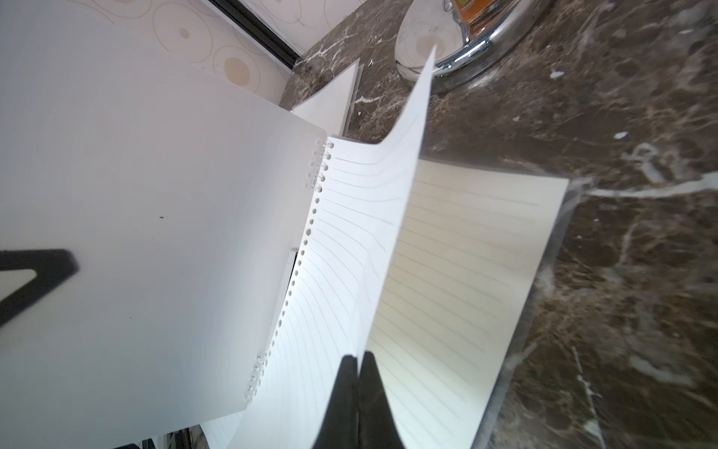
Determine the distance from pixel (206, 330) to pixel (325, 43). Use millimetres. 515mm
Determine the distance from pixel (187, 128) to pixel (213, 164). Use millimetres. 28mm
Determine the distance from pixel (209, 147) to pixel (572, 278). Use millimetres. 242mm
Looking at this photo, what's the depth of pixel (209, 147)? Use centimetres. 19cm
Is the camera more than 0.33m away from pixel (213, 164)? no
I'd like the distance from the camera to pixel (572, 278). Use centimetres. 12cm
